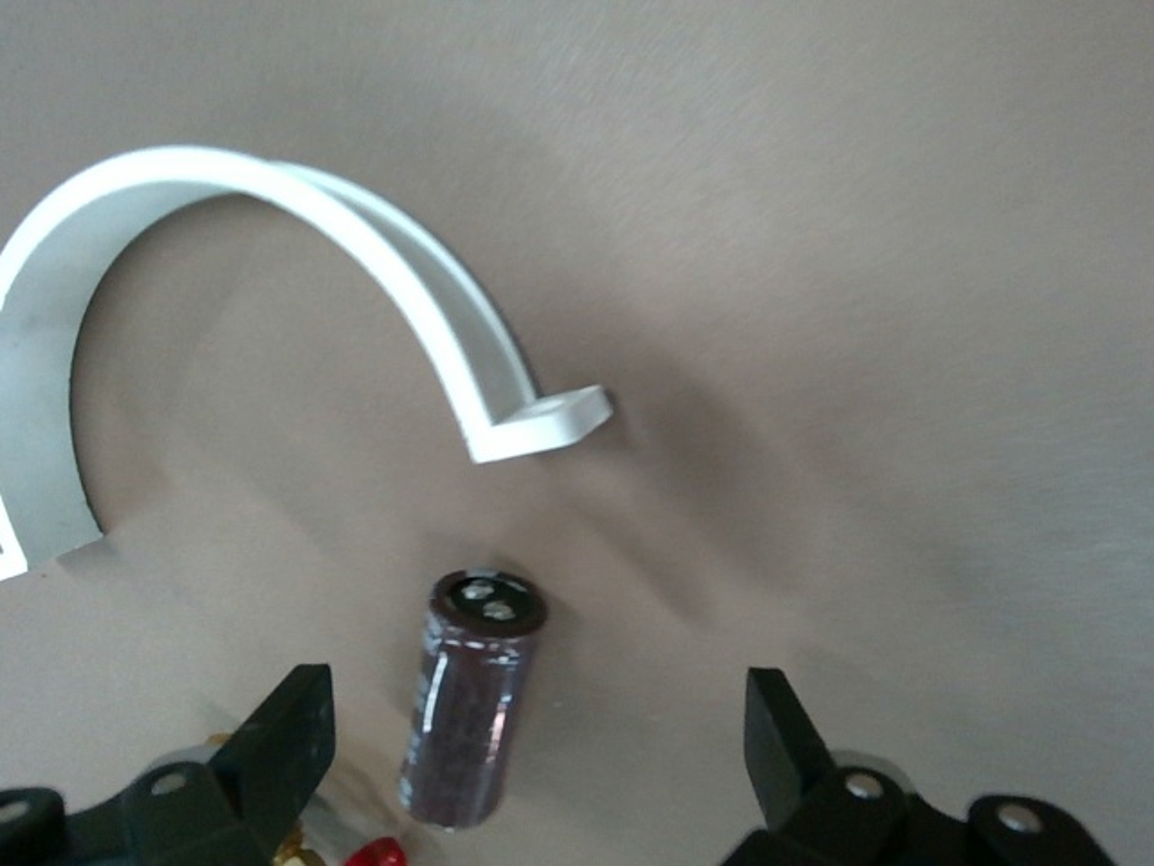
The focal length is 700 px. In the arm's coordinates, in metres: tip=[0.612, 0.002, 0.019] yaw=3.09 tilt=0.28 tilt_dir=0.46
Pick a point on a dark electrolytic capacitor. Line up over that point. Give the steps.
Dark electrolytic capacitor: pixel (473, 693)
Spot straight below the gripper: (568, 649)
Error right in the image: about -0.017 m
Error up in the image: about 0.000 m
Image right, in the arm's axes = (cos(yaw), sin(yaw)) = (cos(3.09), sin(3.09)) = (-0.999, 0.052)
Image up, in the arm's axes = (-sin(yaw), cos(yaw)) = (-0.052, -0.999)
Move = error right * image right + error up * image up = -0.017 * (-0.999, 0.052) + 0.000 * (-0.052, -0.999) = (0.017, -0.001) m
Goal = tip + move = (0.612, 0.002) + (0.017, -0.001) = (0.629, 0.001) m
Distance to move = sqrt(0.017^2 + (-0.001)^2) = 0.017 m
Lined up before the move (within 0.02 m)? 0.017 < 0.02, so yes
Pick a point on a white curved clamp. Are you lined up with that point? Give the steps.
White curved clamp: pixel (550, 415)
Spot straight below the gripper: (568, 649)
Error right in the image: about 0.005 m, ignoring height (the point only appears left of the landing spot because of the viewpoint)
Error up in the image: about 0.069 m
Image right, in the arm's axes = (cos(yaw), sin(yaw)) = (cos(3.09), sin(3.09)) = (-0.999, 0.052)
Image up, in the arm's axes = (-sin(yaw), cos(yaw)) = (-0.052, -0.999)
Move = error right * image right + error up * image up = 0.005 * (-0.999, 0.052) + 0.069 * (-0.052, -0.999) = (-0.009, -0.069) m
Goal = tip + move = (0.612, 0.002) + (-0.009, -0.069) = (0.603, -0.067) m
Distance to move = sqrt((-0.009)^2 + (-0.069)^2) = 0.070 m
Lined up (within 0.02 m)? 0.070 >= 0.02, so no
